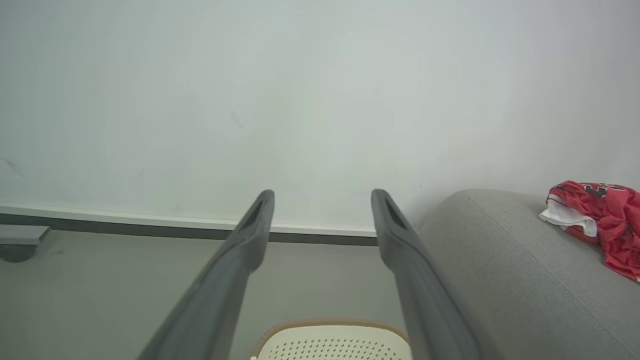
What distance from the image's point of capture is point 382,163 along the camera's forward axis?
2.217ft

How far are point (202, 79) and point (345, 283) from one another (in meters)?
0.611

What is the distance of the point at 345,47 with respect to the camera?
50.5cm

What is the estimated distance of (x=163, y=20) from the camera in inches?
16.54

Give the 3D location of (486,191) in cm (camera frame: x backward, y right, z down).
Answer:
(-64.1, 44.2, 0.1)

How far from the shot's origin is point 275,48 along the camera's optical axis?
480mm

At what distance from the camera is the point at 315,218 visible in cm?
73.3

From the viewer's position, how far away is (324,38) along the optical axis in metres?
0.488

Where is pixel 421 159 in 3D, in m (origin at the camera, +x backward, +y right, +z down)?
(-0.695, 0.288, -0.092)

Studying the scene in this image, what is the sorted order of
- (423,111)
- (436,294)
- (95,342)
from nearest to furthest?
(436,294), (95,342), (423,111)

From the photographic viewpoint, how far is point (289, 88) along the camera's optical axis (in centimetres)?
52.6

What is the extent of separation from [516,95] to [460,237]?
431 millimetres

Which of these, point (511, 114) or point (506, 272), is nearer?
point (506, 272)

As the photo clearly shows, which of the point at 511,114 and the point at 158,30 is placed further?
the point at 511,114

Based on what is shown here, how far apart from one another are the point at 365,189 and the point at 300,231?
0.763ft

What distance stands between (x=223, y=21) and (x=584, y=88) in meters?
0.993

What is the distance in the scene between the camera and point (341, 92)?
55.2 centimetres

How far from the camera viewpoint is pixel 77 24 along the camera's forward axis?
0.393 metres

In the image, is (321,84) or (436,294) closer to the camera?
(436,294)

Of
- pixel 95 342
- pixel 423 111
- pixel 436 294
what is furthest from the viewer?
pixel 423 111

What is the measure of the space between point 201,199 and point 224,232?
4.82 inches

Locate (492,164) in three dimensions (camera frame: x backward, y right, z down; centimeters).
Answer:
(-76.1, 54.6, -8.5)

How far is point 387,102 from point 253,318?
592 mm
